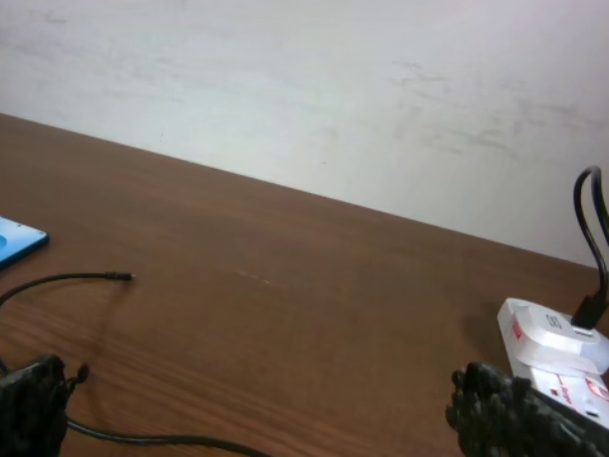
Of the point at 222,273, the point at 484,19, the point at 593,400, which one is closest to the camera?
the point at 593,400

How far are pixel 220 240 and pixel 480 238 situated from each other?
381 mm

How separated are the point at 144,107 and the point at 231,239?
12.07 inches

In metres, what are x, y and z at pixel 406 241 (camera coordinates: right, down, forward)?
(0.134, 0.017, 0.562)

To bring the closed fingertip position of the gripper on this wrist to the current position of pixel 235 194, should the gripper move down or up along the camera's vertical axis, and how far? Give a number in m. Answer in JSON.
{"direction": "up", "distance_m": 0.083}

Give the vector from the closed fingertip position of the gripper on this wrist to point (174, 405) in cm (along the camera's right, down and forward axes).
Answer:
(-8.0, 8.6, 17.9)

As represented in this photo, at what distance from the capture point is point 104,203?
0.485m

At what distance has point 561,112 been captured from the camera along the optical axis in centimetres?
52.4

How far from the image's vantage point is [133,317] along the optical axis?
1.098 ft

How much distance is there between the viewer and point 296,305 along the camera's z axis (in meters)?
0.398

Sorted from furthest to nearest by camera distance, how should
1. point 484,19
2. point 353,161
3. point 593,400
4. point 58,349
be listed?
point 353,161, point 484,19, point 593,400, point 58,349

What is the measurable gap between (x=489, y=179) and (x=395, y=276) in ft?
0.693

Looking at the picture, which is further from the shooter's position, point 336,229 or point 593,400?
point 336,229

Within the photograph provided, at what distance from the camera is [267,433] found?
273 millimetres

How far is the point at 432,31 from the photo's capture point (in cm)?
51.3

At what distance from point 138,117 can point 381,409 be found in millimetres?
556

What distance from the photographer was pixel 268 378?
312mm

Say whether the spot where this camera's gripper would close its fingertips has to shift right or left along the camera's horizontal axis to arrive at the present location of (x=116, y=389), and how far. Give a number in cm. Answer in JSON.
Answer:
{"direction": "left", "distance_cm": 12.1}

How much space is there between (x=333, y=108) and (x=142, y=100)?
29.9 cm

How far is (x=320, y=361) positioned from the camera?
13.40 inches

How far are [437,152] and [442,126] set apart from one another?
3.6 cm

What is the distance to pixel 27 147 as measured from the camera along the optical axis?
58.2cm

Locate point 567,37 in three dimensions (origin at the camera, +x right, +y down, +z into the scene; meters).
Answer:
(0.295, -0.216, 0.489)

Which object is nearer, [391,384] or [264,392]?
[264,392]

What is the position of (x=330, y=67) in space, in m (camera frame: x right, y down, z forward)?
(0.034, -0.215, 0.554)

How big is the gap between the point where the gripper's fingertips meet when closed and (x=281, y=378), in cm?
23.5
